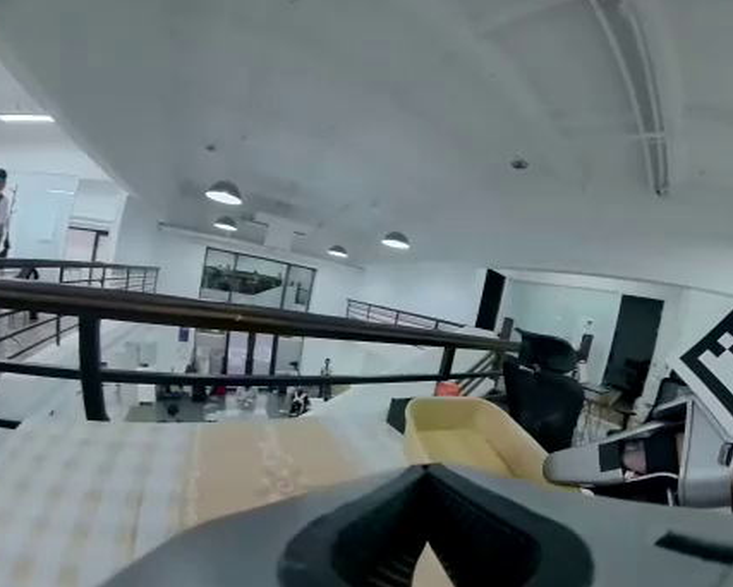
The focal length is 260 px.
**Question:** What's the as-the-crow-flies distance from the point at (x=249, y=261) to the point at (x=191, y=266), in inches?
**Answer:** roughly 56.6 in

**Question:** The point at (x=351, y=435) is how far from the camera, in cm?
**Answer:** roughly 60.4 cm

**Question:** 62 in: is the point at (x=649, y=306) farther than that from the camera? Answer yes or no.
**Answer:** yes

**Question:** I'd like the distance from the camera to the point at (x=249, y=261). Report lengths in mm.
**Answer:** roughly 6436 mm

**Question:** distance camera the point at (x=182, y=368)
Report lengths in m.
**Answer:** roughly 5.844 m

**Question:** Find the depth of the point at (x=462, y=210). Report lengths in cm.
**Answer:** roughly 478.5 cm

